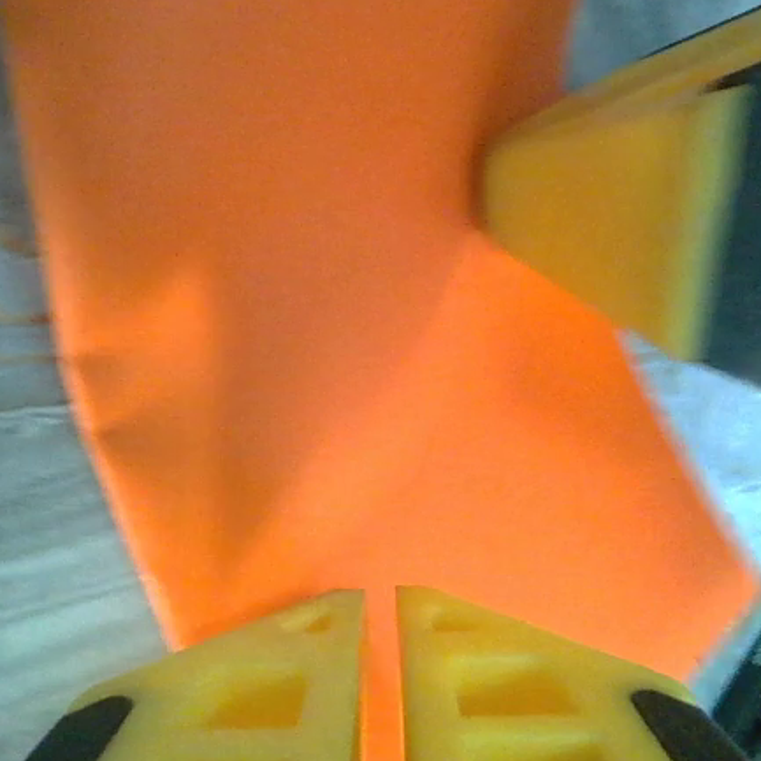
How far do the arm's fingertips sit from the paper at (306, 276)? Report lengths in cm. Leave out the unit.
4.8
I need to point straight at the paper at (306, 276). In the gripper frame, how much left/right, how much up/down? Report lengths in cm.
left: 0.9, up: 4.3
